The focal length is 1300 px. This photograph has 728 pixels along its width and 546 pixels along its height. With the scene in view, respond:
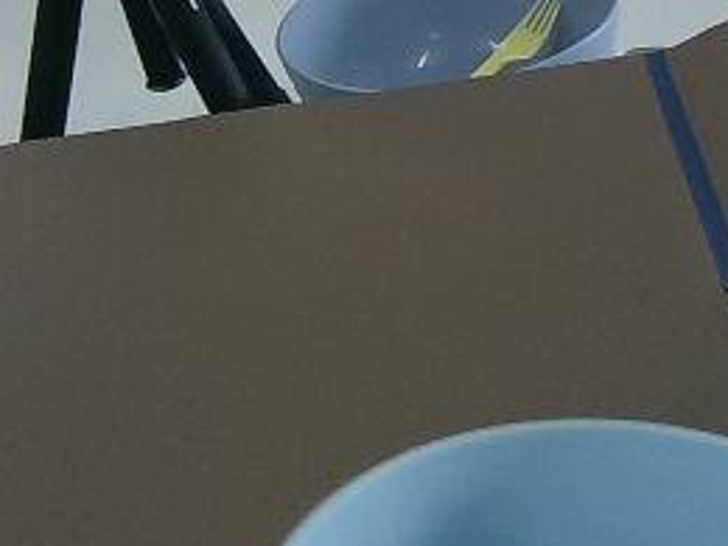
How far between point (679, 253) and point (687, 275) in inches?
0.58

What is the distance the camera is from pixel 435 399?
45.3 cm

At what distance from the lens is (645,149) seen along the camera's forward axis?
55.5 centimetres

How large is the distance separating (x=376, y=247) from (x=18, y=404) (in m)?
0.148

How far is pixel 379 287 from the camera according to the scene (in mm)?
512

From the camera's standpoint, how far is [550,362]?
45.7cm

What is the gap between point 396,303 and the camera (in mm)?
502

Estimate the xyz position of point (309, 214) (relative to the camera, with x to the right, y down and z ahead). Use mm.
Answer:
(-23, -26, 565)

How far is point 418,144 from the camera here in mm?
596

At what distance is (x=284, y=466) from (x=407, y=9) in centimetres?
42.5

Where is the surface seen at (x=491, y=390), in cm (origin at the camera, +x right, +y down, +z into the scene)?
(4.4, 4.0, 45.1)

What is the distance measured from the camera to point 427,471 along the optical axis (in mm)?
199

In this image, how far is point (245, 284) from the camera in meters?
0.532

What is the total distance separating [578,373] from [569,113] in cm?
18.0

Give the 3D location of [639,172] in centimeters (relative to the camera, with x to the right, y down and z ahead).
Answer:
(11.6, -4.2, 54.2)

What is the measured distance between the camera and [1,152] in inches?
26.18

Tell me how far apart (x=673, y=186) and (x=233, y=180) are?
0.200m
